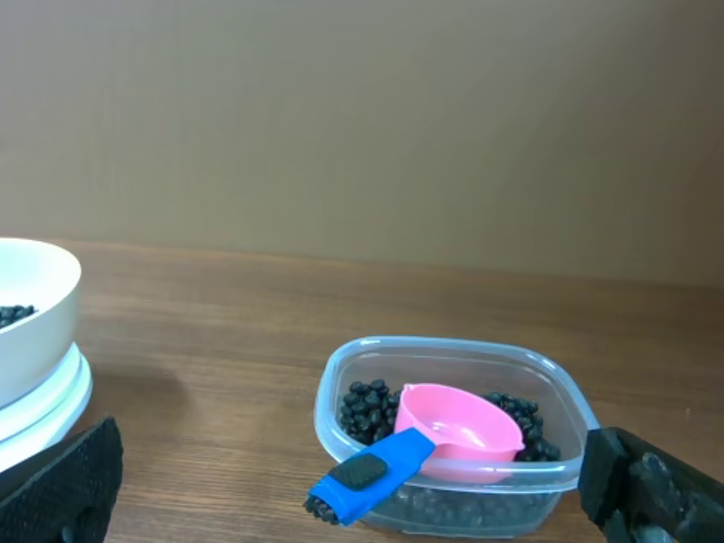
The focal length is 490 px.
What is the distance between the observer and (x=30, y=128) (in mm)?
583

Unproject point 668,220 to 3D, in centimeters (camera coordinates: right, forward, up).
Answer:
(38.5, 61.0, 6.3)

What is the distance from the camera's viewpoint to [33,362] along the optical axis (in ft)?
0.980

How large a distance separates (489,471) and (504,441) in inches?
1.93

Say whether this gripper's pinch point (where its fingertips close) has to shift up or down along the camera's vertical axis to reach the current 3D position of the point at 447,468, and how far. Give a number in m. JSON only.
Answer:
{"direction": "down", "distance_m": 0.062}

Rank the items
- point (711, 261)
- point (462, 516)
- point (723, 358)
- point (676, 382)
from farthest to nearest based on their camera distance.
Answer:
point (711, 261) → point (723, 358) → point (676, 382) → point (462, 516)

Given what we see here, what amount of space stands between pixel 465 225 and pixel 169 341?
0.373 metres

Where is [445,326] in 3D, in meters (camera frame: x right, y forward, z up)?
(0.087, 0.508, -0.057)

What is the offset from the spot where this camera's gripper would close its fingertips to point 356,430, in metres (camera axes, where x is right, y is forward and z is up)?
(-0.003, 0.201, -0.062)

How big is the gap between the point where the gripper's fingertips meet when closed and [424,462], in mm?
155

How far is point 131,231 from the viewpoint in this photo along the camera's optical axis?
635 millimetres

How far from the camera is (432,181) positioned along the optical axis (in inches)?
23.52

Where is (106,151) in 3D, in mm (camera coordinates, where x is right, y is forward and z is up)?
(-312, 592, 146)

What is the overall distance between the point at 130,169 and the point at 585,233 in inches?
22.68

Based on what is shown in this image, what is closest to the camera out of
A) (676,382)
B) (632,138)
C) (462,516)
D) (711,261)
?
(462,516)

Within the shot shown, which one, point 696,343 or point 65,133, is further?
point 65,133

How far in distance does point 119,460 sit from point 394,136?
0.526m

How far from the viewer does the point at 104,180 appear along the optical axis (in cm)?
60.8

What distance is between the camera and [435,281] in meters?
0.599

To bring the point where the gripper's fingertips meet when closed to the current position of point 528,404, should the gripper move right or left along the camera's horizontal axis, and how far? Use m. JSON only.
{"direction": "right", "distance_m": 0.112}

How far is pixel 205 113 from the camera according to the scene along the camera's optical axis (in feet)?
1.871

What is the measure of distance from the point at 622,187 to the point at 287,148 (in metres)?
0.409

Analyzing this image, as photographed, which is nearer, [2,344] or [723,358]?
[2,344]

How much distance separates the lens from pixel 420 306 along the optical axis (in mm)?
541

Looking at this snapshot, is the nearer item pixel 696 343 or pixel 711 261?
pixel 696 343

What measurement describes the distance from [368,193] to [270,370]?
0.895 ft

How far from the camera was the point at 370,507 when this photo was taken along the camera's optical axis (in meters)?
0.198
